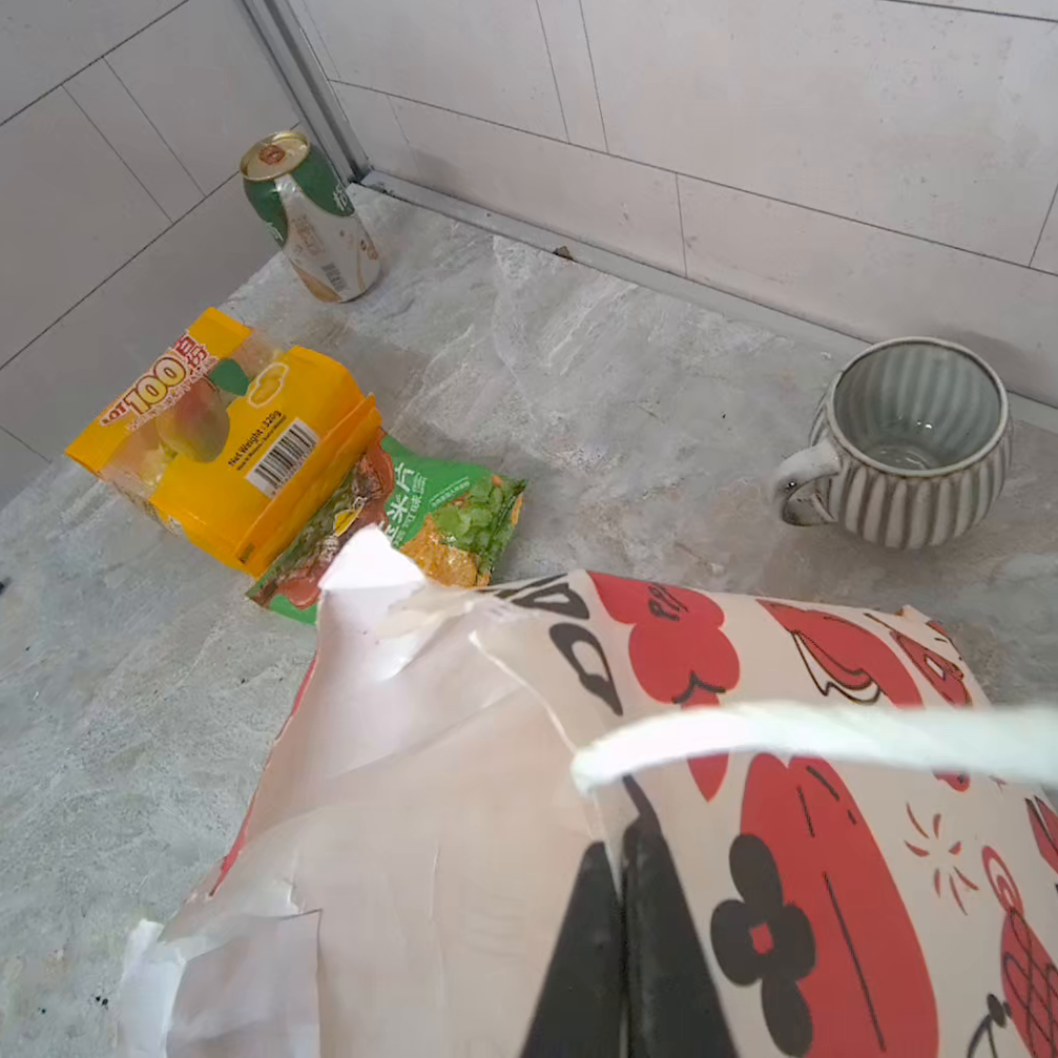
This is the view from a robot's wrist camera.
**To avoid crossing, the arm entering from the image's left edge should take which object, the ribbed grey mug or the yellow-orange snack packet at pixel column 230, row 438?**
the yellow-orange snack packet

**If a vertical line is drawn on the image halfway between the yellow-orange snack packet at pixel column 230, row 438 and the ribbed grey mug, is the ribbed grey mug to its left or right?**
right

